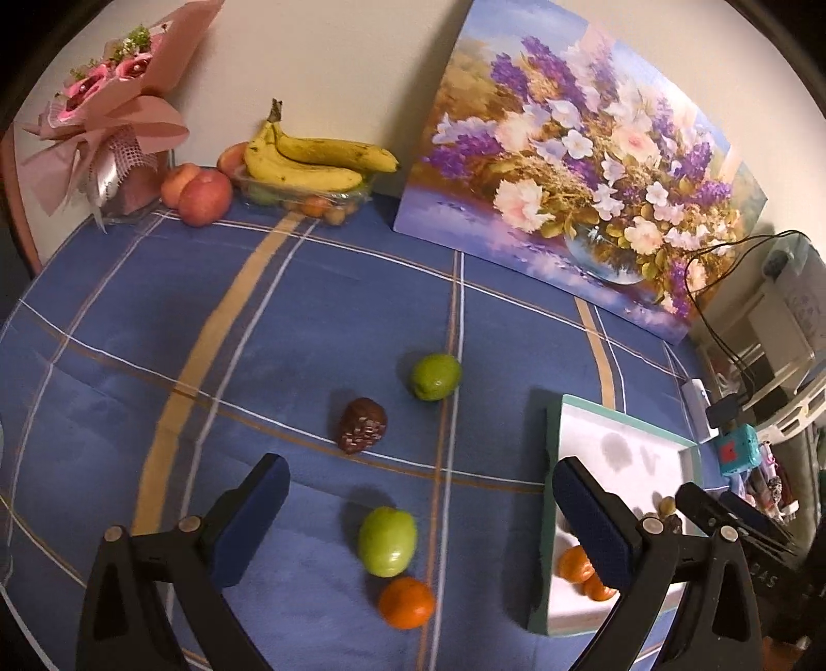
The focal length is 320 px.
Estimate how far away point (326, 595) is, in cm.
17.0
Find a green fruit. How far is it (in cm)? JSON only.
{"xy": [388, 529], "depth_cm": 18.2}
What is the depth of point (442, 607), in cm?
18.5
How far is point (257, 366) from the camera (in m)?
0.246
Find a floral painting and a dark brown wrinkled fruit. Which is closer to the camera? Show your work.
Floral painting: at (563, 164), depth ≈ 31.2 cm
Dark brown wrinkled fruit: at (362, 425), depth ≈ 22.5 cm
Depths: 22.5 < 31.2
Answer: dark brown wrinkled fruit
